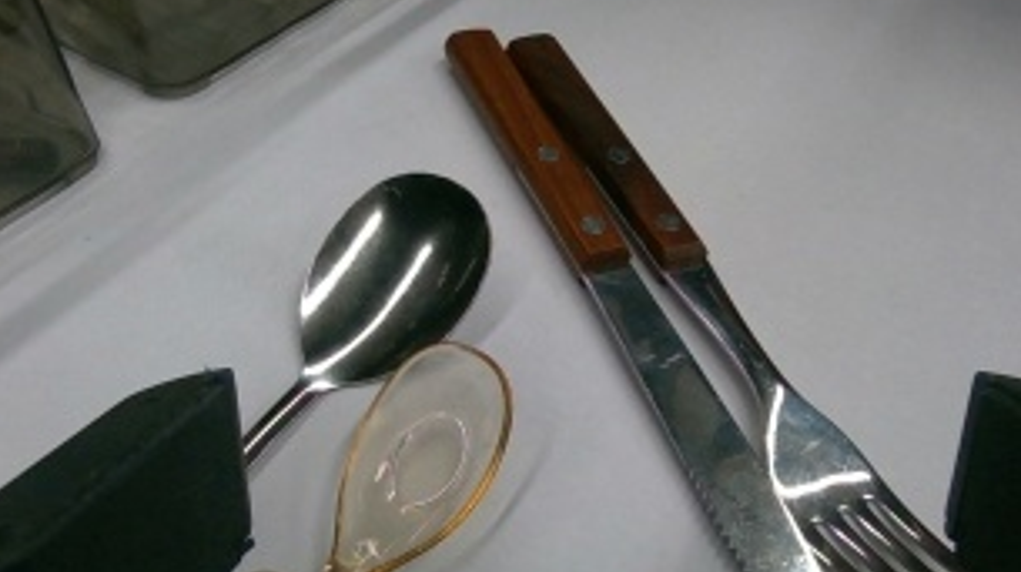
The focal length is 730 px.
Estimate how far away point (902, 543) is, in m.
0.137
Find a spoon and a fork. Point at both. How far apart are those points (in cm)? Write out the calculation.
Spoon: pixel (400, 259), depth ≈ 15.6 cm
Fork: pixel (868, 540), depth ≈ 13.7 cm
Offset in the image plane ≈ 10.8 cm
Depth offset = 15.6 − 13.7 = 1.9 cm
Distance = √(offset in the image plane² + depth offset²) = √(10.8² + 1.9²) = 11.0 cm
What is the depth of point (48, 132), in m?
0.168
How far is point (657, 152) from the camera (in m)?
0.211
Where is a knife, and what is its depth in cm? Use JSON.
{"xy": [721, 466], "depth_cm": 14.4}
